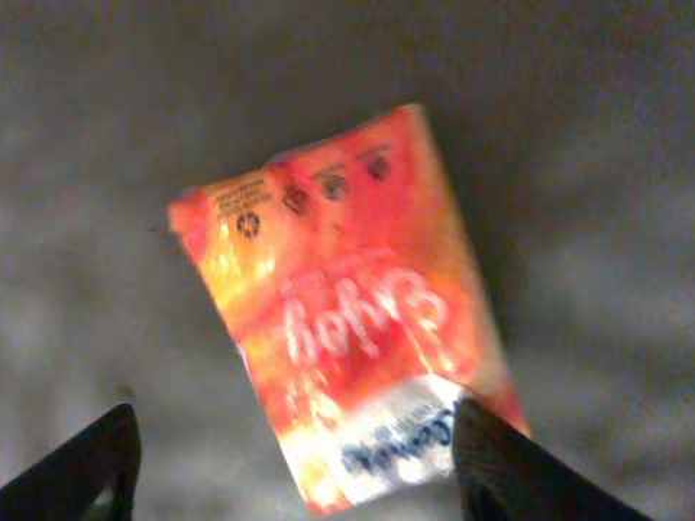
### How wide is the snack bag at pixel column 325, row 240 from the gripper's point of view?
Best guess: 4.7 cm.

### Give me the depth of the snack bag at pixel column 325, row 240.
Close to 8.3 cm.

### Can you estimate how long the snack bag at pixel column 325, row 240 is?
I'd say 7.0 cm.

